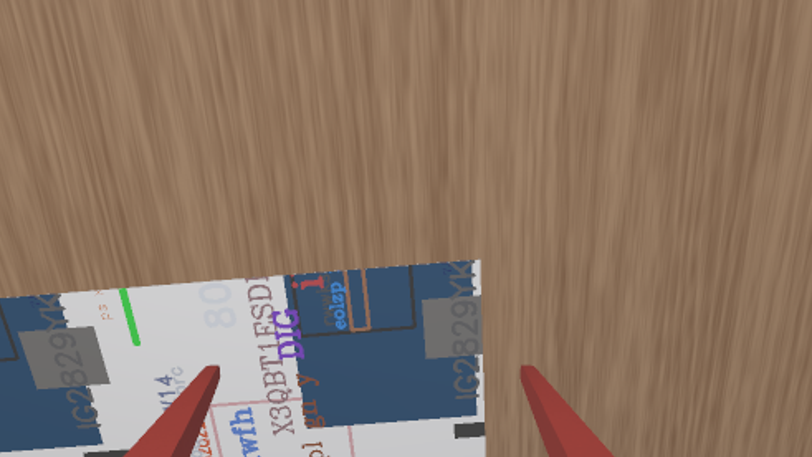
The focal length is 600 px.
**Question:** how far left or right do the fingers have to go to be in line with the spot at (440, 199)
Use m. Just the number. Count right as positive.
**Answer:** 0.024

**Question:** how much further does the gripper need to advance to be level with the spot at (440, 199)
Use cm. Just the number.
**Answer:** 5.9

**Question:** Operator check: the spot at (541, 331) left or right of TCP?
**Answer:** right

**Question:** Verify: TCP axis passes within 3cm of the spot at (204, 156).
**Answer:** No

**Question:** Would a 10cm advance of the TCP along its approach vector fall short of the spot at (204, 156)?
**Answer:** No

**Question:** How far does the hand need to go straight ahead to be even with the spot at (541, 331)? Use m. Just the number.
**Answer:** 0.058

